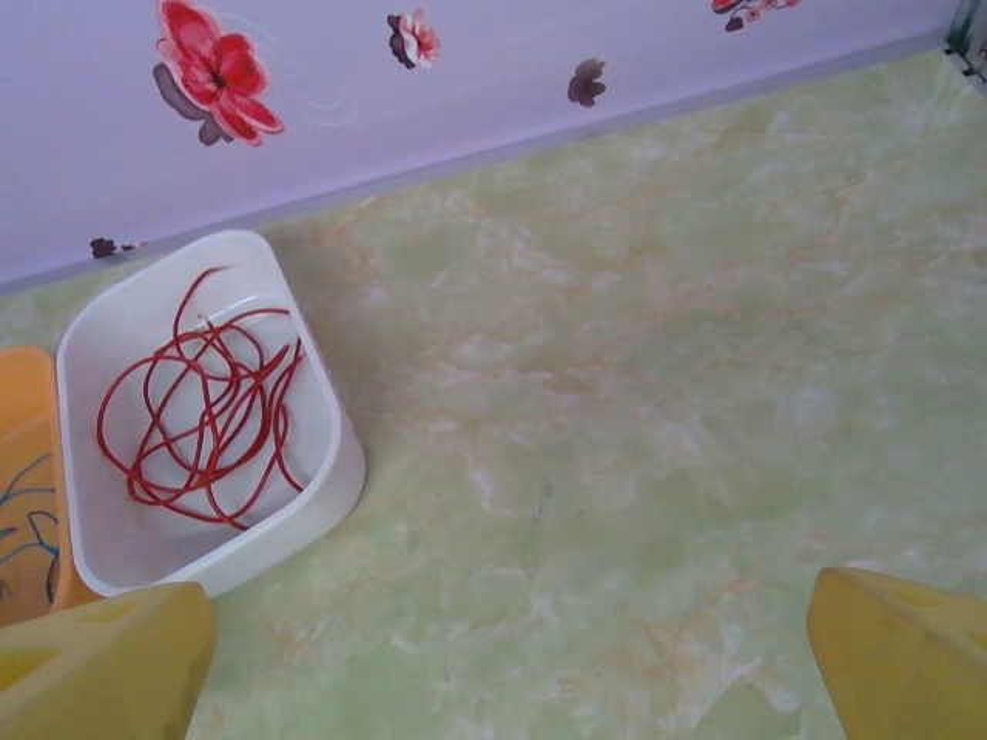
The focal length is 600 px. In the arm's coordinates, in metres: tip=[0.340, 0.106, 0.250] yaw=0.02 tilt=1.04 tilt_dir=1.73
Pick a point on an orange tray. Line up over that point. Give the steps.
Orange tray: at (39, 578)
Where the gripper would land: (626, 712)
Gap right in the picture ~ -0.368 m
Gap up in the picture ~ 0.084 m
Picture right, in the arm's axes = (cos(yaw), sin(yaw)) = (cos(0.02), sin(0.02)) = (1.000, 0.020)
Picture up, in the arm's axes = (-sin(yaw), cos(yaw)) = (-0.020, 1.000)
Move = gap right * picture right + gap up * picture up = -0.368 * (1.000, 0.020) + 0.084 * (-0.020, 1.000) = (-0.370, 0.077) m
New position = tip + move = (0.340, 0.106) + (-0.370, 0.077) = (-0.030, 0.183) m
Distance to move = sqrt((-0.370)**2 + 0.077**2) = 0.378 m
Lined up to begin with (within 0.02 m)? 0.378 >= 0.02, so no
